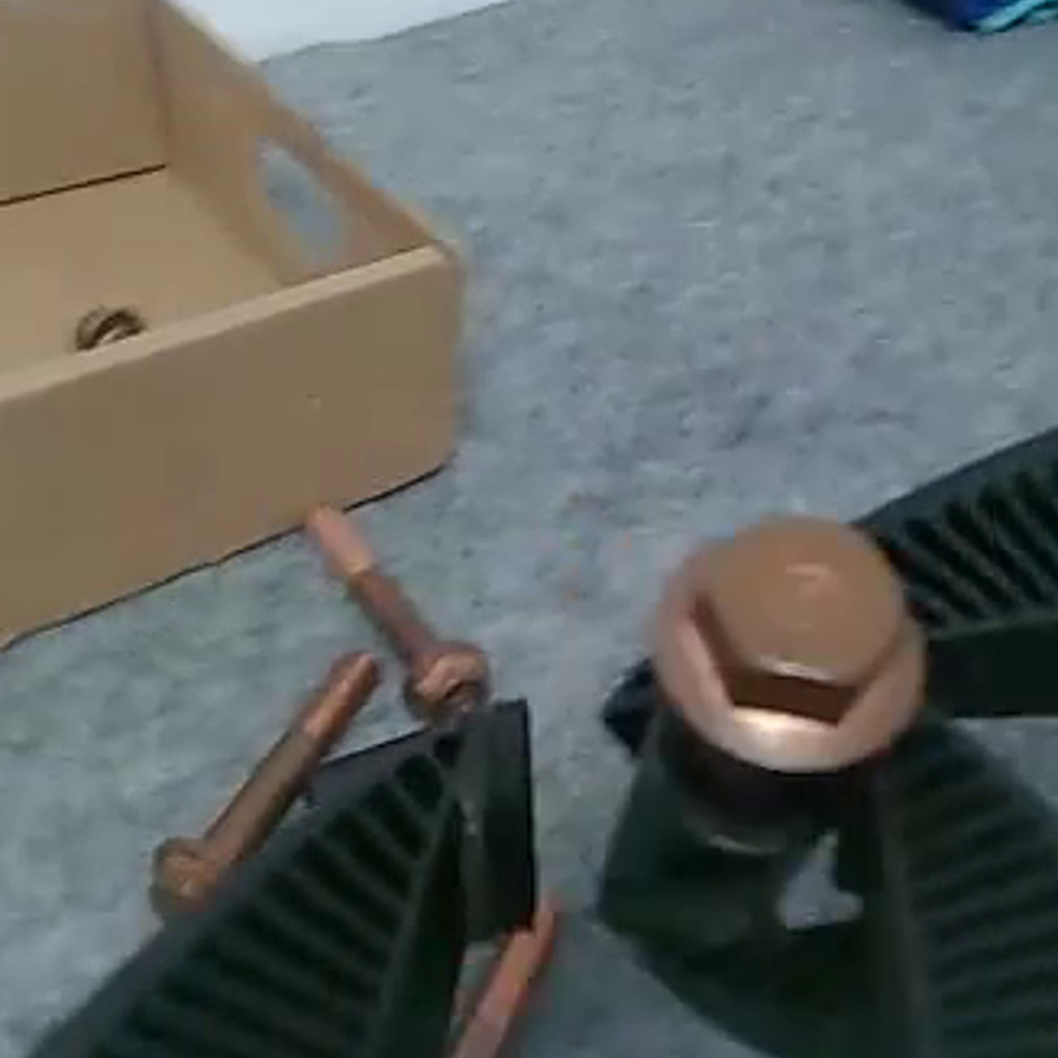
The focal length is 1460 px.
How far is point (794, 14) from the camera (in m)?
0.583
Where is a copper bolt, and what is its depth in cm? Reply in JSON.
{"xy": [266, 797], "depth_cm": 28.3}
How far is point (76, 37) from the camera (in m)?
0.432
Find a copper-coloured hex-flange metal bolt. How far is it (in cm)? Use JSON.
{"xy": [784, 635], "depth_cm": 11.1}
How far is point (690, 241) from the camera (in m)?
0.459
